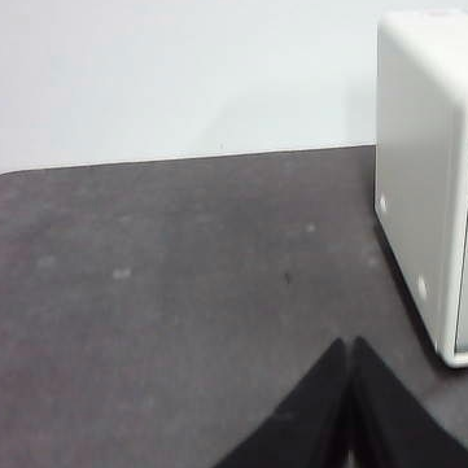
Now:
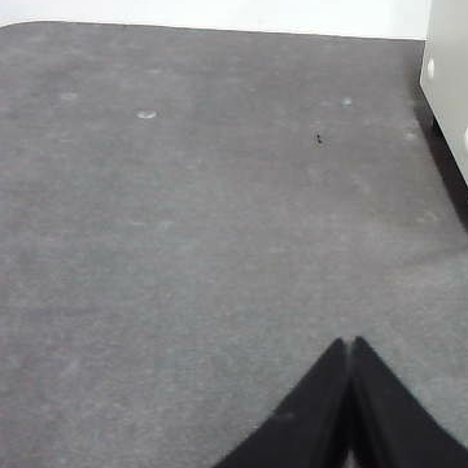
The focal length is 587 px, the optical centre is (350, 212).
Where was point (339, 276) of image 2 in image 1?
hidden
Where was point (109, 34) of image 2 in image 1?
[78, 179]
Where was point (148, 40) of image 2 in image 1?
[116, 181]
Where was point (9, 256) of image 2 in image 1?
[6, 462]
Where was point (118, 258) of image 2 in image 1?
[109, 451]
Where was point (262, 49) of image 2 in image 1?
[226, 177]
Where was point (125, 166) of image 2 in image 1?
[106, 338]
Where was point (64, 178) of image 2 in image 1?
[49, 361]
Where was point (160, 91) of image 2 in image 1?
[132, 242]
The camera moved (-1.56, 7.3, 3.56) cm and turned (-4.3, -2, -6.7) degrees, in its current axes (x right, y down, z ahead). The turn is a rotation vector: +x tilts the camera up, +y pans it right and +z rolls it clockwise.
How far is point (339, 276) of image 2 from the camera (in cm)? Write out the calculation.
In image 1: hidden, so can't triangulate
Depth ≈ 33.4 cm
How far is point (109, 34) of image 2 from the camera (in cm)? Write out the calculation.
In image 1: (78, 179)
Lens distortion: small
Corrected for the turn = (78, 179) rotated by (4.3, 2, 6.7) degrees = (108, 105)
Shift in y = 105 - 34 = 71 px
Pixels from centre = 105 - 212 = -107 px
Depth = (focal length * move down - pixels from centre * move ahead) / shift = (587 * 7.3 - (-107) * 3.56) / 71 = (4285.1 - (-380.92)) / 71 = 4666.02 / 71 = 65.7 cm
